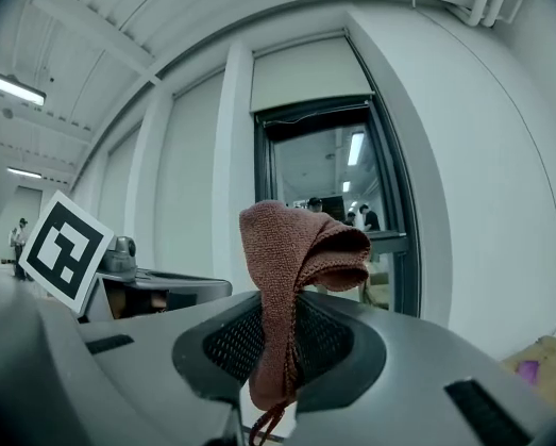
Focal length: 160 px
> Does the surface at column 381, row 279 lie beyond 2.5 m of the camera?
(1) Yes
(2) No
2
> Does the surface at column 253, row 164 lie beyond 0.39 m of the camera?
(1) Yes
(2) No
1
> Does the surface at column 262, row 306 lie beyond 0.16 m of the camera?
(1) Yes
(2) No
2
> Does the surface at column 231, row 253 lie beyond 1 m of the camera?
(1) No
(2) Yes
1
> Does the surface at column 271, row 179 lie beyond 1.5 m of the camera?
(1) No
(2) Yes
1
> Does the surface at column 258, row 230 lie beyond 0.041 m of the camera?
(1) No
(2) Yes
2
